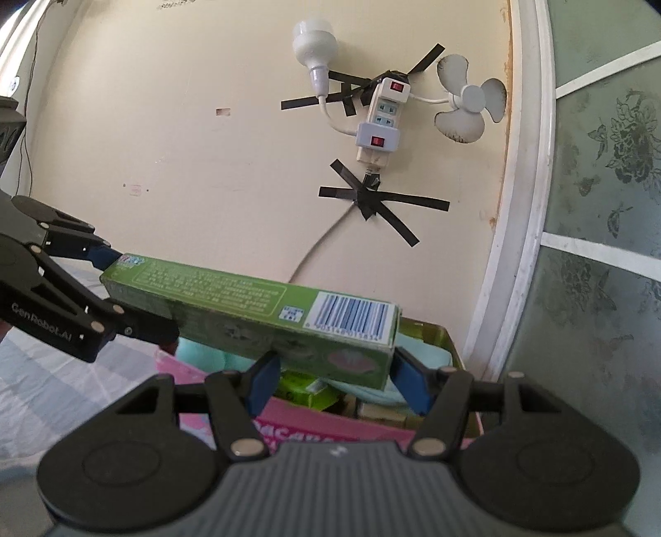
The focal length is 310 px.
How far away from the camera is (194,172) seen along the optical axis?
505 millimetres

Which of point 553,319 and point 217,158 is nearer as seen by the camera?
point 553,319

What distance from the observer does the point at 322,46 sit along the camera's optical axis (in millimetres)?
382

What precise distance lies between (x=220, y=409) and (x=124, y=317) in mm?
100

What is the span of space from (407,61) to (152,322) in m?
0.575

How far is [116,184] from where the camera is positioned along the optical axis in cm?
51.2

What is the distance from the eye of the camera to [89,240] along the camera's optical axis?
6.29 inches

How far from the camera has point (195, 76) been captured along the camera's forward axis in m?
0.456

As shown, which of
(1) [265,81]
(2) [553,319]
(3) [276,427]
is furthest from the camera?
(1) [265,81]

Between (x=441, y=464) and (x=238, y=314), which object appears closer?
(x=441, y=464)

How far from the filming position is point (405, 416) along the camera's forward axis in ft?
0.929

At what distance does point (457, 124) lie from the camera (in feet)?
1.123

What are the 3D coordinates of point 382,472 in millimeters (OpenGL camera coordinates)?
(8, -35, -49)

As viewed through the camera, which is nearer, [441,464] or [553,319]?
[441,464]

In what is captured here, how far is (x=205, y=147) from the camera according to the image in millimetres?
492

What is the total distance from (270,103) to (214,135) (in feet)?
0.395

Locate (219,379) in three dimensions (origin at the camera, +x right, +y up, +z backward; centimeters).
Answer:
(-3.6, -2.9, -8.6)

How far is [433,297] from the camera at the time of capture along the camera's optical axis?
533 mm

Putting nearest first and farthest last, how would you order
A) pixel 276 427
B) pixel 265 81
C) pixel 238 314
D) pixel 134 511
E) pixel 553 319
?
pixel 134 511
pixel 238 314
pixel 276 427
pixel 553 319
pixel 265 81

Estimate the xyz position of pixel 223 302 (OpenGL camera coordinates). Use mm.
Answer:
(-52, -8, -133)

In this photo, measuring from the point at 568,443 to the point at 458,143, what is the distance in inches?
21.40

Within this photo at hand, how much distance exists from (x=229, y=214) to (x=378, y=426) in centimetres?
45.6

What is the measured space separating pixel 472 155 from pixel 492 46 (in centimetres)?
27.0
